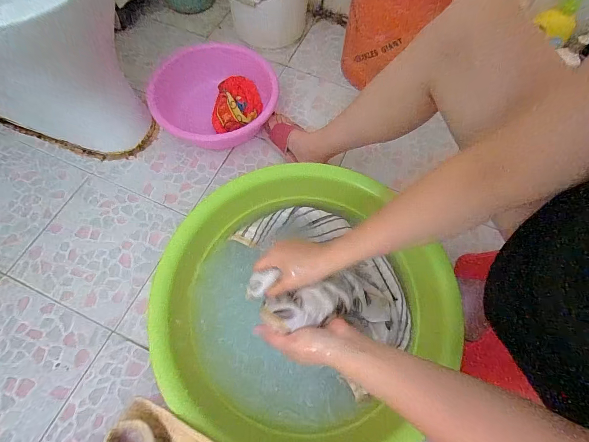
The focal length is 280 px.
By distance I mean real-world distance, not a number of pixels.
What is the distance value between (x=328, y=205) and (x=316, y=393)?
347 mm

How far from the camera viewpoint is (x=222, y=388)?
1.496 feet

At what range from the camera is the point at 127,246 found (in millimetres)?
666

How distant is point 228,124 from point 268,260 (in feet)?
1.631

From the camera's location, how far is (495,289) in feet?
1.320

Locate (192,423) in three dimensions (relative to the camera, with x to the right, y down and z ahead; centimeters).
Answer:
(-13.9, 27.5, 38.0)

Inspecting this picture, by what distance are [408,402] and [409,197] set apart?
22.9 cm

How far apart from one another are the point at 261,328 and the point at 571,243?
0.405 meters

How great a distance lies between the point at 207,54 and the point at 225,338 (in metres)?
0.762

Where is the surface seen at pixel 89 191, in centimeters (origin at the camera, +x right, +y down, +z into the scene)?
(-52.0, -7.4, 71.3)

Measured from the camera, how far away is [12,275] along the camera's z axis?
2.040ft

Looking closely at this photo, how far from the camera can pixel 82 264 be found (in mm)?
642

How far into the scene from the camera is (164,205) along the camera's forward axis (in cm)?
71.3

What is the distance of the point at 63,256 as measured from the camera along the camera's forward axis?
2.113ft

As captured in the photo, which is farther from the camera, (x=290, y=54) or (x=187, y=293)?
(x=290, y=54)

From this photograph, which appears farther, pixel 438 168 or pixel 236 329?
pixel 236 329

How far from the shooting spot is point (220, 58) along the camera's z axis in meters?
0.810

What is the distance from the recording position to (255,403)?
1.497 ft

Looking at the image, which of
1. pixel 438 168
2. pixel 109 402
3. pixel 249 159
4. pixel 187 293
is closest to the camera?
pixel 438 168

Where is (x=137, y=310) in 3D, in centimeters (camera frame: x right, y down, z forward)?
(-34.5, 19.8, 61.7)

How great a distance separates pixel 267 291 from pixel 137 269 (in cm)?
41.3

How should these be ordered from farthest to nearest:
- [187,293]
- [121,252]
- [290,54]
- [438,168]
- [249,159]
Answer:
[290,54]
[249,159]
[121,252]
[187,293]
[438,168]

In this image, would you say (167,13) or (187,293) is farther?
(167,13)
